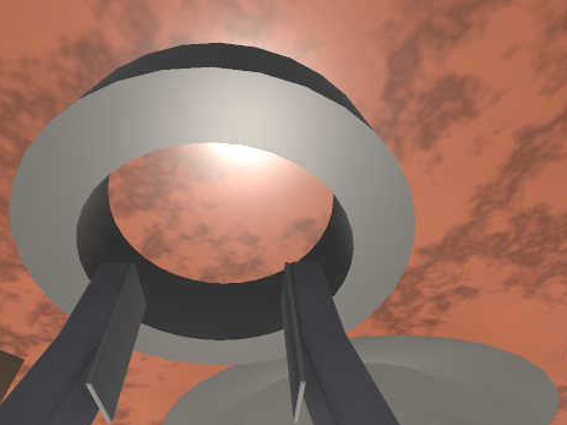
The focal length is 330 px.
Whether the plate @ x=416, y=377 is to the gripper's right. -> yes
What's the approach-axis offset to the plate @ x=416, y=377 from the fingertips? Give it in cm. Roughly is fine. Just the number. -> 2
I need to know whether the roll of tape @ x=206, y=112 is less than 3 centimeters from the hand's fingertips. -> no
